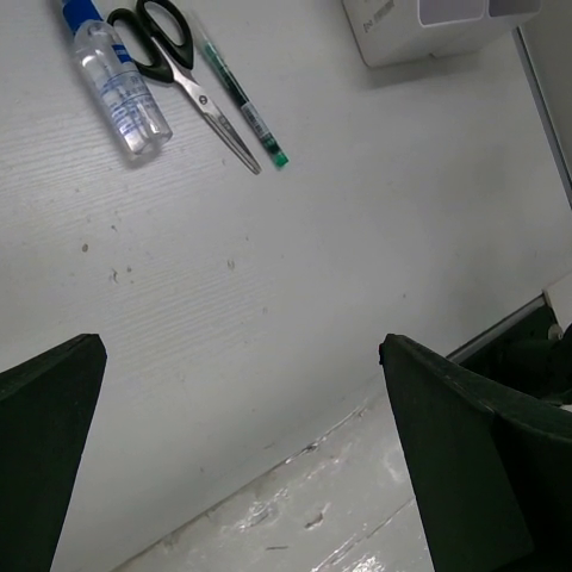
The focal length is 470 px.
(1) During a right-to-left gripper sweep in the camera's view, is the scissors reached before or after the gripper's present spot?
Solution: after
(2) If the scissors were pushed directly away from the centre of the photo, which way would it move in the image, left or right?
Solution: left
